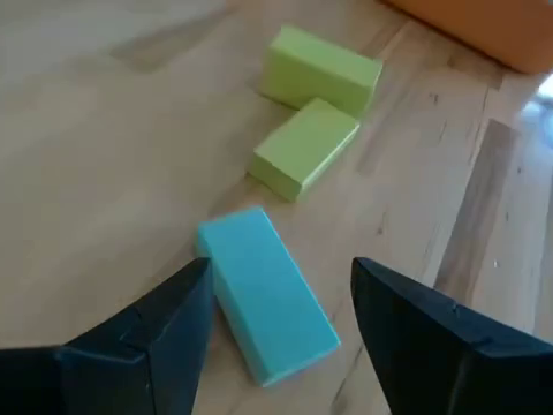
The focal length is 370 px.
- Farther one, the bar near column 304, row 146 or the point at column 440, row 158?
- As for the bar near column 304, row 146 and the point at column 440, row 158, the farther away is the point at column 440, row 158.
- How far off is the point at column 158, row 385 from whoever took this picture? (in millimeters)
- The z-distance from the camera to the point at column 158, row 385 is 62 mm.
- Tell me the distance between the point at column 119, row 47 and the bar near column 304, row 146. (in millimeters)
- The bar near column 304, row 146 lies at a distance from the point at column 119, row 47 of about 132 mm.
- The point at column 302, row 292 vs the point at column 119, row 47: is the first one farther from the camera?
- Nope.
- Find the distance between the point at column 479, row 96 and the camera. (in millimeters)
- The range from the camera to the point at column 479, row 96 is 274 mm.
- the point at column 537, row 197 vs the point at column 42, row 136, which is further away
- Between the point at column 537, row 197 and the point at column 42, row 136, the object deeper in the scene is the point at column 537, row 197.
